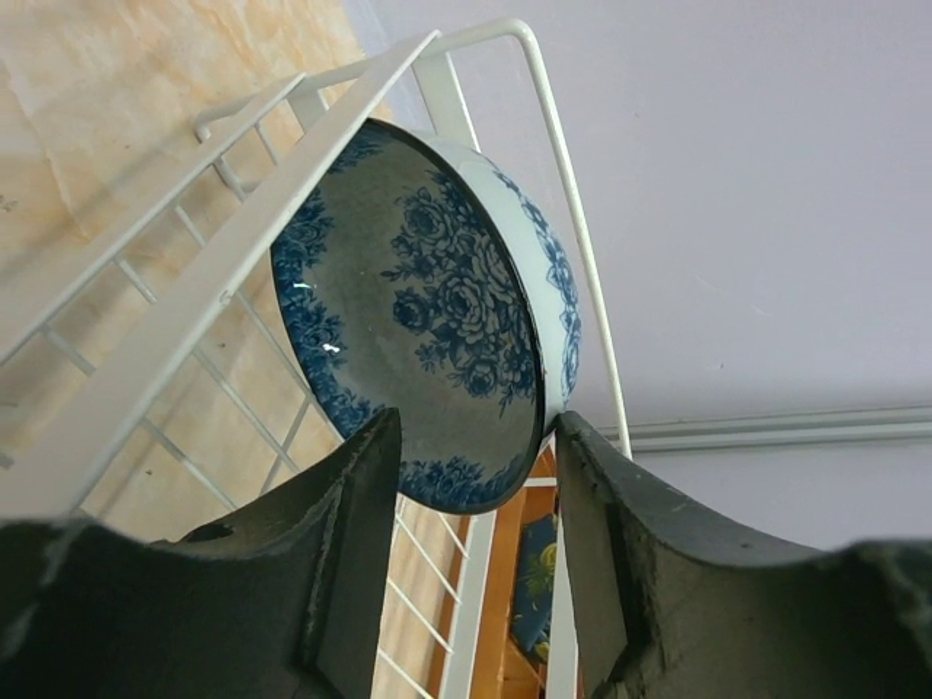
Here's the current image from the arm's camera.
To grasp the dish rack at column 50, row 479, the jaws have to slide left.
From the end effector fingertips to the blue flowered bowl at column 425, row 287 it is five centimetres.
